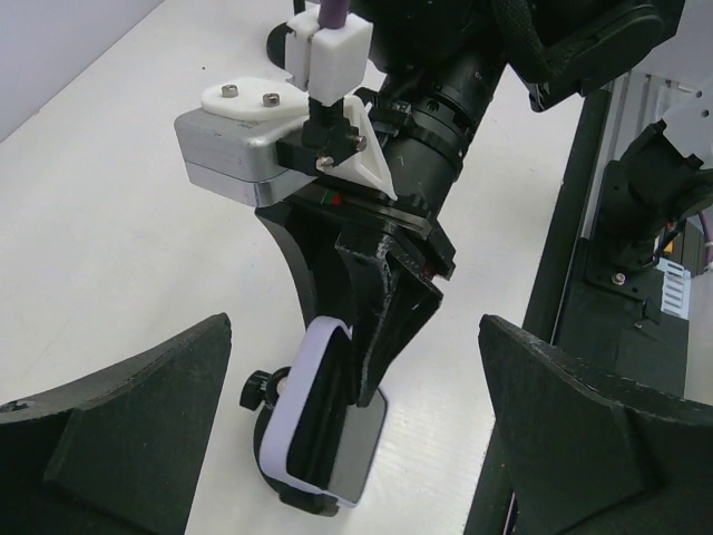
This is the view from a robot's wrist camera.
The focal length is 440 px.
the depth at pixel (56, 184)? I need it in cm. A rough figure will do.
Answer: 54 cm
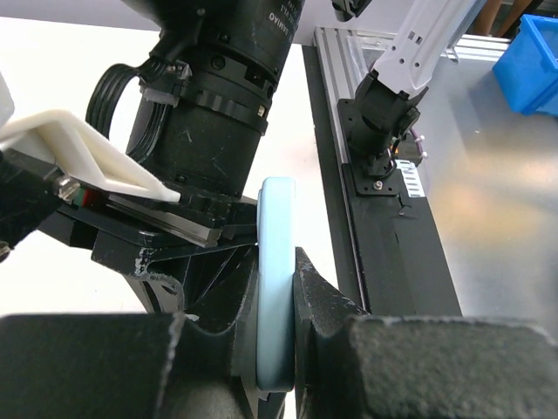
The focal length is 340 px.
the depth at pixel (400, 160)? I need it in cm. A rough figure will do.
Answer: 58 cm
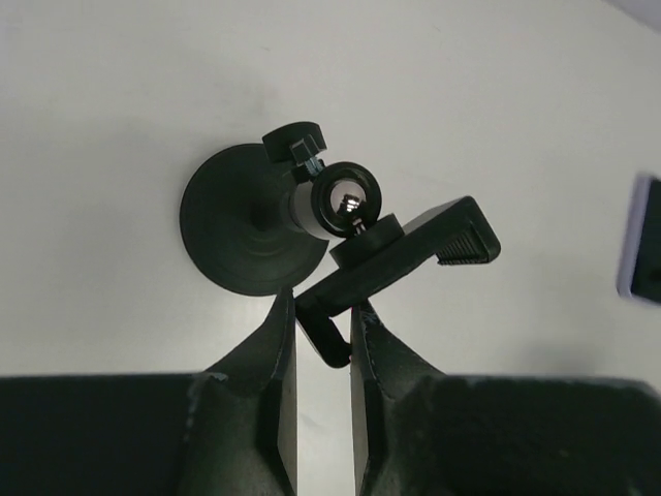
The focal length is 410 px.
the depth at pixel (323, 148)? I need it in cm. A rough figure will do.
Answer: 16 cm
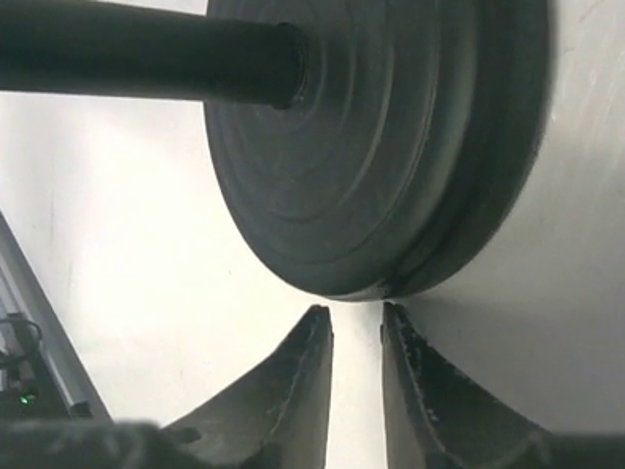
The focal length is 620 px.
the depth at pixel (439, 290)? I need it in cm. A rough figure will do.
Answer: 14 cm
